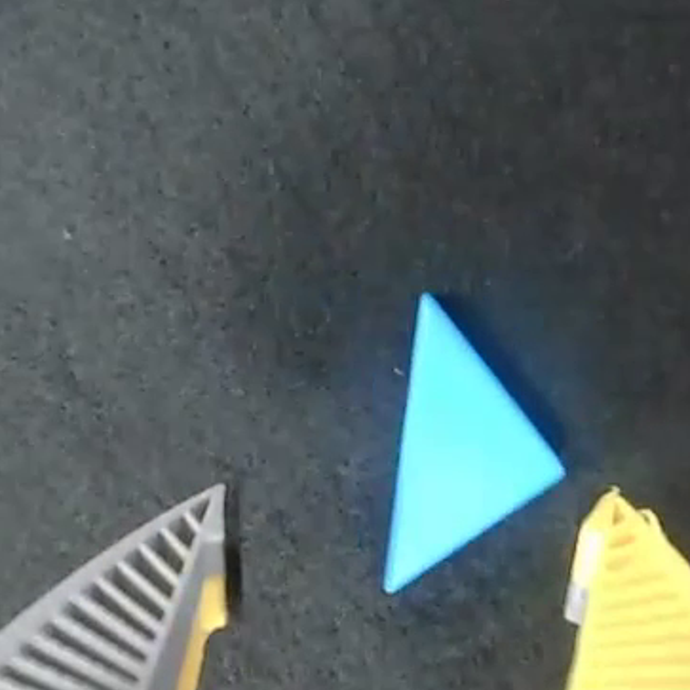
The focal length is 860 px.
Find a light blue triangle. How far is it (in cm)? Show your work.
Position in the image: (459, 445)
Endpoints: (402, 442), (558, 462)
Size in pixels = sqrt((558 - 402)^2 + (462 - 442)^2) = 157 px
Actual size ≈ 2.5 cm
Distance = focal length * actual size / size in pixels = 860 * 2.5 / 157 = 13.7 cm
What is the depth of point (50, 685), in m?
0.09
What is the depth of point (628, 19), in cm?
12.8
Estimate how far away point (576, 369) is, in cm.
13.8
